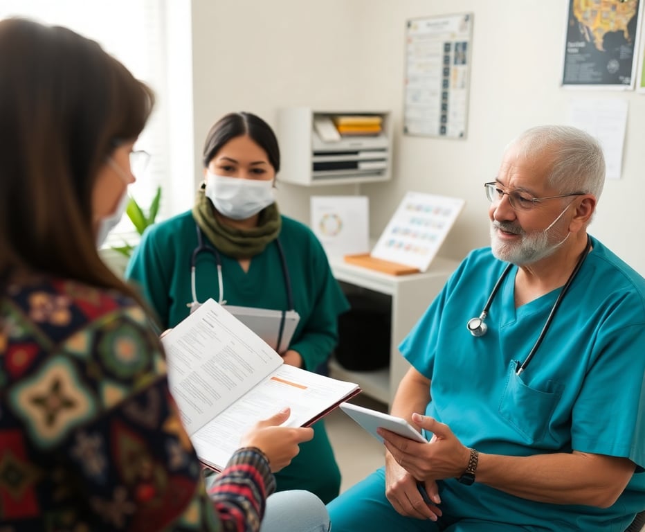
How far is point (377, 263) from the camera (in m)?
2.920
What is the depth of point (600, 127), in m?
2.465
